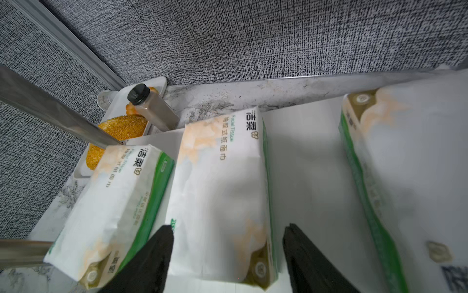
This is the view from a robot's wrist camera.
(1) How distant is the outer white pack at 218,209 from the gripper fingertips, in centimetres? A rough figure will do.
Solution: 3
